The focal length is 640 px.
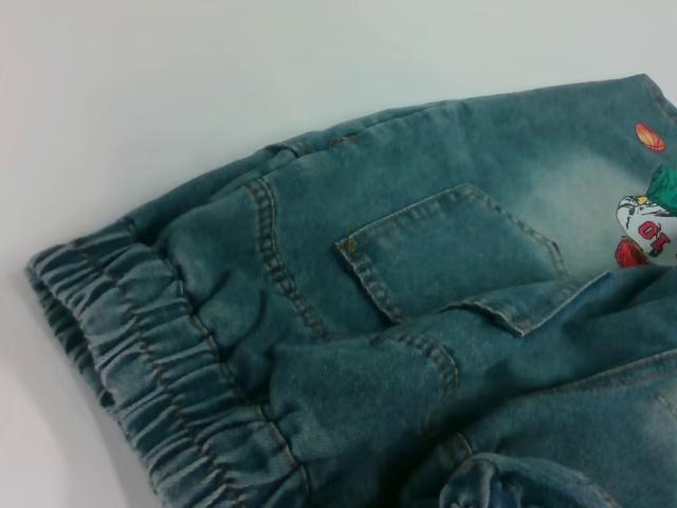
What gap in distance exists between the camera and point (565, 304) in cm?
31.5

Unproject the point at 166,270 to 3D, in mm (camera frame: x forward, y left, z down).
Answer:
(235, 60, 5)

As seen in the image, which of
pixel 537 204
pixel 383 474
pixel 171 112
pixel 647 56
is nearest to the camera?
pixel 383 474

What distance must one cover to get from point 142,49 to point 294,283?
14.8 cm

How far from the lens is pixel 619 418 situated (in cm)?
31.1

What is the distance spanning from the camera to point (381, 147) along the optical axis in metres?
0.329

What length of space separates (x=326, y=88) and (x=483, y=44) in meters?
0.160

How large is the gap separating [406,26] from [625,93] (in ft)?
0.642

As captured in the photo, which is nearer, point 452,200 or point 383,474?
point 383,474

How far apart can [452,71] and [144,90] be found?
8.31 inches

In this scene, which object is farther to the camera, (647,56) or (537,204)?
(647,56)

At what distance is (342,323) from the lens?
0.921 ft

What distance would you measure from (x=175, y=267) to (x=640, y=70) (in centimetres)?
47.3

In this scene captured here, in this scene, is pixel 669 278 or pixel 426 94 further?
pixel 426 94

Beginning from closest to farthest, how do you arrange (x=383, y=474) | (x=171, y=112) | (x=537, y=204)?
(x=383, y=474), (x=171, y=112), (x=537, y=204)

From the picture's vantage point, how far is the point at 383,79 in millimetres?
393

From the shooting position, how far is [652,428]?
31.8 cm

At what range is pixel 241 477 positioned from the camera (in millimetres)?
216

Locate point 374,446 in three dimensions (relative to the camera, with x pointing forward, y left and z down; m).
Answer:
(0.239, -0.016, 0.070)

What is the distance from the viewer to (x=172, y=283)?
23.5 cm

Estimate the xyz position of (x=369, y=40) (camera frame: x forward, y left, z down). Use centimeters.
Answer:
(41.0, -2.4, -13.7)

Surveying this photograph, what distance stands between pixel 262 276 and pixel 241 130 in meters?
0.091

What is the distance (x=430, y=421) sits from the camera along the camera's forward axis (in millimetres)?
256
